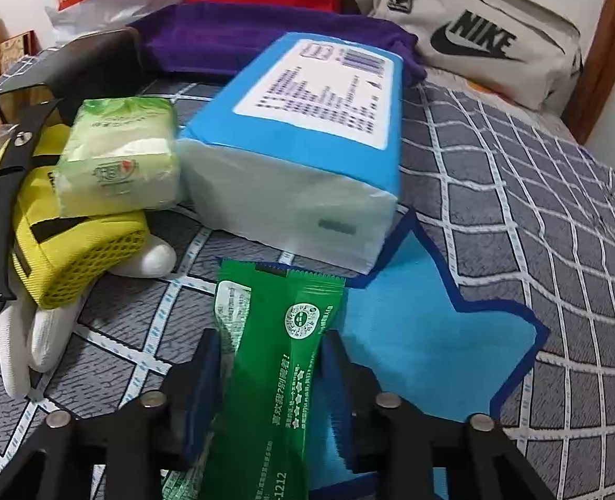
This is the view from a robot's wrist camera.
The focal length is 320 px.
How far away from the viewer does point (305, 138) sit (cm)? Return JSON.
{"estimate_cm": 11.7}
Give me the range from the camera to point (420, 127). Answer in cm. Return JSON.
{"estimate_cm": 24.3}
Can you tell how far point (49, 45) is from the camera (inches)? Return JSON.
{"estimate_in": 19.8}
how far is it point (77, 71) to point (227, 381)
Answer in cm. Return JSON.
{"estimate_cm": 22.4}
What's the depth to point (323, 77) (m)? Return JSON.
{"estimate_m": 0.149}
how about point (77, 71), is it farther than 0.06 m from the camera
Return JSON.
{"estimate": true}
